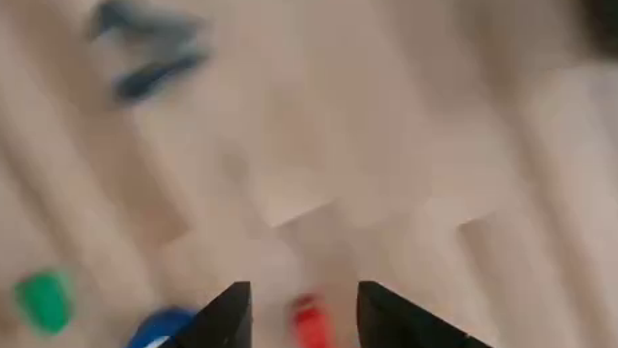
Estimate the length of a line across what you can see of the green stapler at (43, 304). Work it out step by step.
Real size: about 4.0 cm
Endpoints: (37, 272), (49, 335)
Size in pixels = sqrt((49 - 37)^2 + (335 - 272)^2) = 64 px
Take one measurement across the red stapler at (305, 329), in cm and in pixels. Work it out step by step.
Real size: about 2.3 cm
Endpoints: (293, 333), (330, 324)
Size in pixels = sqrt((330 - 293)^2 + (333 - 324)^2) = 38 px
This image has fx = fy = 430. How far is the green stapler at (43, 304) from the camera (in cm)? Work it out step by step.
Depth = focal length * real size / size in pixels = 430 * 4.0 / 64 = 26.9 cm
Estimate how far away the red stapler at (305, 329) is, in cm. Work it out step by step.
Depth = focal length * real size / size in pixels = 430 * 2.3 / 38 = 26.0 cm
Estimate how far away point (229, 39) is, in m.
0.228
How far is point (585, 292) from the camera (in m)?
0.250
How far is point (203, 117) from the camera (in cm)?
24.0
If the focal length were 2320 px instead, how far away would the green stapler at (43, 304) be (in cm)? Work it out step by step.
Depth = focal length * real size / size in pixels = 2320 * 4.0 / 64 = 145.0 cm
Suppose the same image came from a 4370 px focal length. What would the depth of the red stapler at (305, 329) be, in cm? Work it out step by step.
Depth = focal length * real size / size in pixels = 4370 * 2.3 / 38 = 264.5 cm
